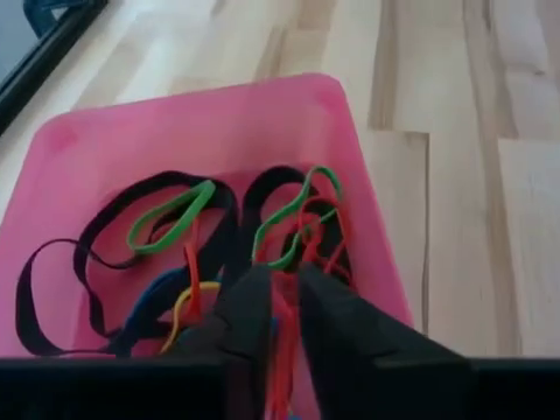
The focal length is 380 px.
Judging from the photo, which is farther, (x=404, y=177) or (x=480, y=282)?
(x=404, y=177)

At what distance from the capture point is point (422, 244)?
0.761ft

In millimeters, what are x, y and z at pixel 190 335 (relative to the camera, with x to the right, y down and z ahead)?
(-16, 22, 64)

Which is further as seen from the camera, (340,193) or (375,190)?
(375,190)

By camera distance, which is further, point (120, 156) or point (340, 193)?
point (120, 156)

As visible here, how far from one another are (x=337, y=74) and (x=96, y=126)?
20.1 cm

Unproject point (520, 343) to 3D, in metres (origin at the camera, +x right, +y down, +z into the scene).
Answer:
(0.120, 0.067, 0.197)

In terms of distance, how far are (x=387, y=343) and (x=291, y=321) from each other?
12.3 centimetres

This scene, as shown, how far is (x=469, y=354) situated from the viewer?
19.6cm

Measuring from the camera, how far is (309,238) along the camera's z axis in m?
0.208

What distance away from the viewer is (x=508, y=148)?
0.876 ft

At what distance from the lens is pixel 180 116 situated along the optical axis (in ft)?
0.776

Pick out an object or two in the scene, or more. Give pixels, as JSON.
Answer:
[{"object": "thin red band", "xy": [284, 340]}]

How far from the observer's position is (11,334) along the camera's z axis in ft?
0.555

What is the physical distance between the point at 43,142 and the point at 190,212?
3.96 inches

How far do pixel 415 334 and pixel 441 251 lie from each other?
0.176 m

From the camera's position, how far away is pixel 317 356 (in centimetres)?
8.6

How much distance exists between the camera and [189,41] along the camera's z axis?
37.8 centimetres
